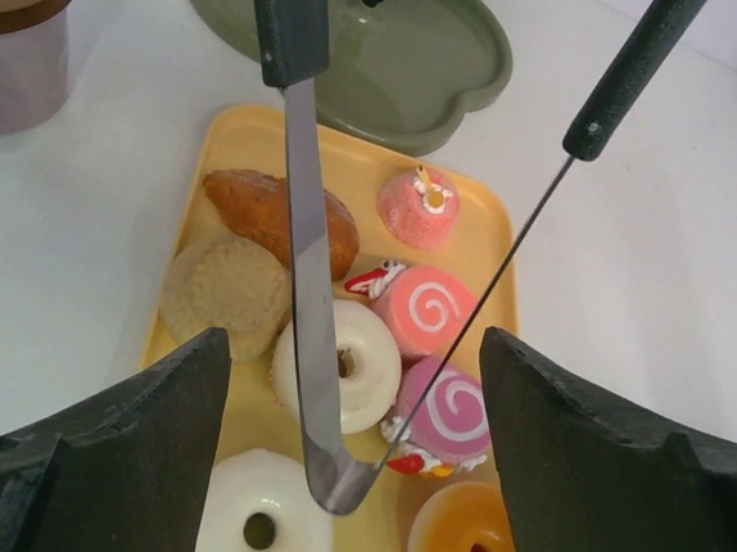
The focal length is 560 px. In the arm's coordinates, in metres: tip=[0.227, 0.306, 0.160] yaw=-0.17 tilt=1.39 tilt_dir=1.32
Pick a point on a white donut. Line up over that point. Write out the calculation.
White donut: at (256, 480)
Spot straight below the gripper: (355, 337)
Gap right in the image: about 0.007 m (as if seen from straight overhead; perspective puts the point's pixel left of the landing spot)
Gap up in the image: about -0.022 m
Image right, in the arm's axes = (cos(yaw), sin(yaw)) = (cos(-0.17), sin(-0.17)) = (0.986, -0.169)
Image up, in the arm's axes = (-sin(yaw), cos(yaw)) = (0.169, 0.986)
Move = gap right * image right + gap up * image up = 0.007 * (0.986, -0.169) + (-0.022) * (0.169, 0.986) = (0.003, -0.023) m
New position = tip + move = (0.227, 0.306) + (0.003, -0.023) = (0.230, 0.283) m
Distance to move = sqrt(0.003^2 + (-0.023)^2) = 0.023 m
Lined up already (within 0.02 m)? 0.023 >= 0.02, so no
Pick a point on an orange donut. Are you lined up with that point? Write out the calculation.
Orange donut: at (460, 550)
Spot straight below the gripper: (355, 337)
Gap right in the image: about 0.107 m
Gap up in the image: about -0.050 m
Image right, in the arm's axes = (cos(yaw), sin(yaw)) = (cos(-0.17), sin(-0.17)) = (0.986, -0.169)
Image up, in the arm's axes = (-sin(yaw), cos(yaw)) = (0.169, 0.986)
Move = gap right * image right + gap up * image up = 0.107 * (0.986, -0.169) + (-0.050) * (0.169, 0.986) = (0.097, -0.067) m
New position = tip + move = (0.227, 0.306) + (0.097, -0.067) = (0.324, 0.239) m
Distance to move = sqrt(0.097^2 + (-0.067)^2) = 0.118 m
Lined up (within 0.02 m)? 0.118 >= 0.02, so no
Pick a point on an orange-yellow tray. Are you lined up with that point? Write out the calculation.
Orange-yellow tray: at (245, 139)
Spot straight below the gripper: (355, 337)
Gap right in the image: about -0.012 m
Gap up in the image: about 0.190 m
Image right, in the arm's axes = (cos(yaw), sin(yaw)) = (cos(-0.17), sin(-0.17)) = (0.986, -0.169)
Image up, in the arm's axes = (-sin(yaw), cos(yaw)) = (0.169, 0.986)
Move = gap right * image right + gap up * image up = -0.012 * (0.986, -0.169) + 0.190 * (0.169, 0.986) = (0.020, 0.189) m
New position = tip + move = (0.227, 0.306) + (0.020, 0.189) = (0.247, 0.495) m
Distance to move = sqrt(0.020^2 + 0.189^2) = 0.190 m
Lined up (within 0.02 m)? 0.190 >= 0.02, so no
